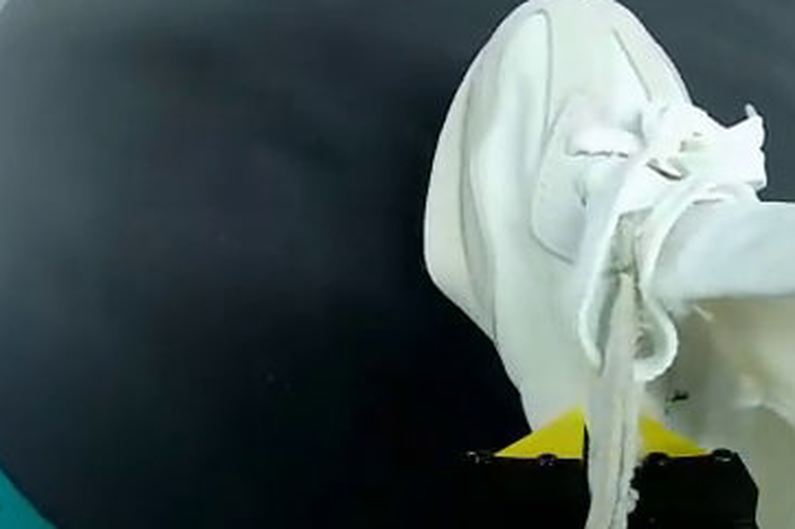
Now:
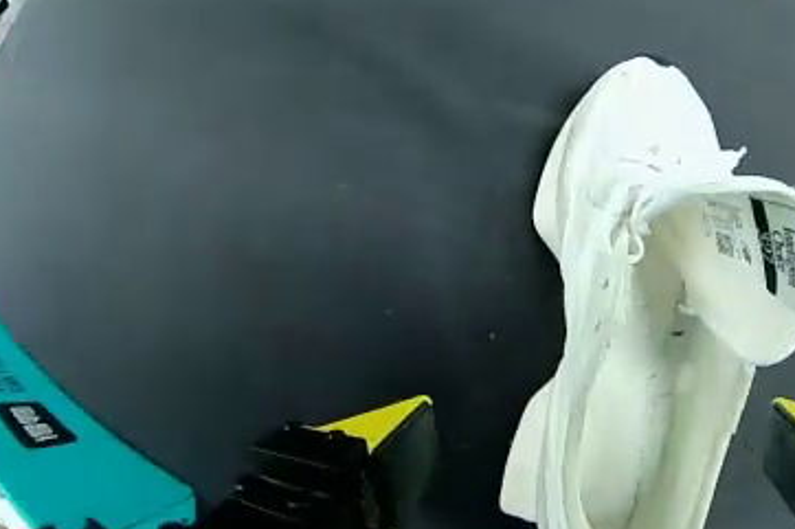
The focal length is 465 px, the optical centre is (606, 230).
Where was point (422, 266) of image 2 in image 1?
[318, 322]
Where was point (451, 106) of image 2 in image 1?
[352, 133]
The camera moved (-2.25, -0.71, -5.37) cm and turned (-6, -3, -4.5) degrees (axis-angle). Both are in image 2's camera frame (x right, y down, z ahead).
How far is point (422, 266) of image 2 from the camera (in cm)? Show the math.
Match in image 1: (318, 322)
Lens distortion: too large to triangulate
Depth by eye ~ 24.5 cm
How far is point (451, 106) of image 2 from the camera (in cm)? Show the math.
Match in image 1: (352, 133)
Lens distortion: too large to triangulate
Depth by eye ~ 27.1 cm
